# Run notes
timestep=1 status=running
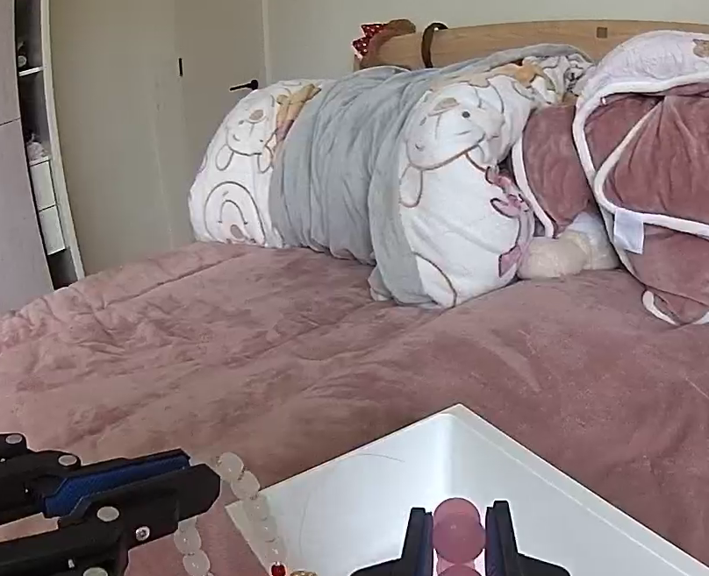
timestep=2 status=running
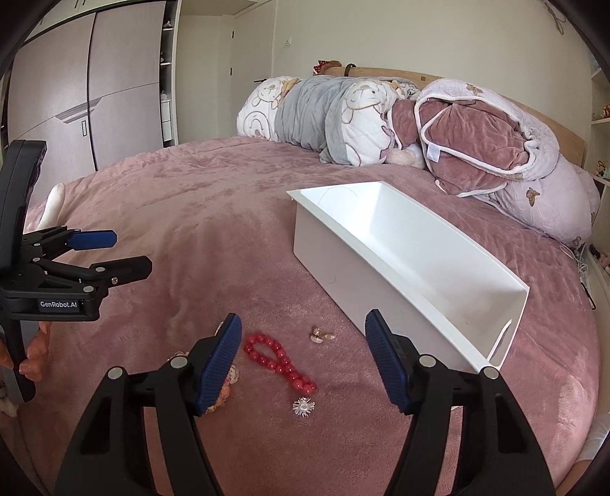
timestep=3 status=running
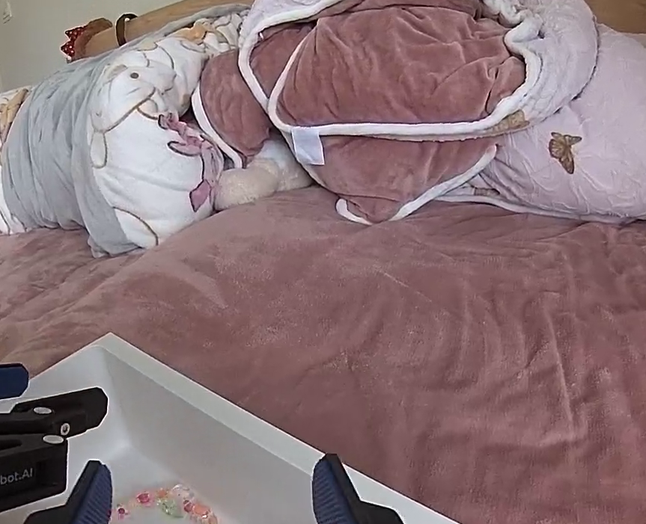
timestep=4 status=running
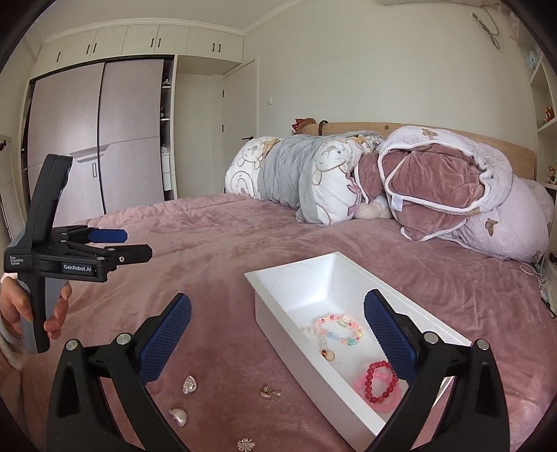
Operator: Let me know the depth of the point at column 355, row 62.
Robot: Close to 116.0 cm.
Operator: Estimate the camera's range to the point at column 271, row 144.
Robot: 127.8 cm or so.
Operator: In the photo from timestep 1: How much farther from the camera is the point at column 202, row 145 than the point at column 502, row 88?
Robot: The gap is 196.3 cm.
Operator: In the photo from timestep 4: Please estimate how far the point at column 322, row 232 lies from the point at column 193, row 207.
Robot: About 73.8 cm, straight-line.
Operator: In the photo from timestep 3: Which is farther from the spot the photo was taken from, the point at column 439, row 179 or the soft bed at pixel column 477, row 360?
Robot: The point at column 439, row 179 is deeper.
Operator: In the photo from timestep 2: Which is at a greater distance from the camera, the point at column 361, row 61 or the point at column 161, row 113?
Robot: The point at column 161, row 113 is the farther one.
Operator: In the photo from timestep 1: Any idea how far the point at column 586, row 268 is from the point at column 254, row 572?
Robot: Around 68.8 cm, point to point.
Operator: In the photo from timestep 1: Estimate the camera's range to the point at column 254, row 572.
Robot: 34.1 cm or so.
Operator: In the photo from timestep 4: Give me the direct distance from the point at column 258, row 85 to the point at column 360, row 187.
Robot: approx 196.8 cm
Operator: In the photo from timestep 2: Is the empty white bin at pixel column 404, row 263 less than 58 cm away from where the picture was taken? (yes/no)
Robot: Yes.
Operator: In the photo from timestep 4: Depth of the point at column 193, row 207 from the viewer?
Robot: 107.1 cm.
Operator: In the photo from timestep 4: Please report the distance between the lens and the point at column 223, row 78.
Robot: Depth: 250.3 cm.
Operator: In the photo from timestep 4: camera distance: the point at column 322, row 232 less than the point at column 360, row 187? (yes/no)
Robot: Yes.
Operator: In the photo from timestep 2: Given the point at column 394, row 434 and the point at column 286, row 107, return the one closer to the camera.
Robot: The point at column 394, row 434 is closer.
